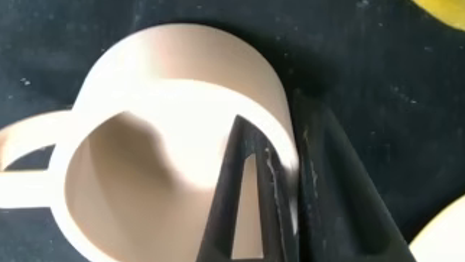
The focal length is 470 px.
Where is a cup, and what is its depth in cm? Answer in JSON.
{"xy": [182, 78], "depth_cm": 9.7}
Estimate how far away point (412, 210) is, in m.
0.152
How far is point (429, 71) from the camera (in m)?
0.125
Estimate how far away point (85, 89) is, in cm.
11.3
